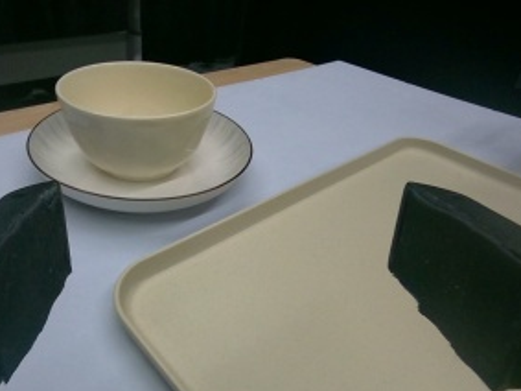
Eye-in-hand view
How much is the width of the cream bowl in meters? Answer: around 0.102 meters
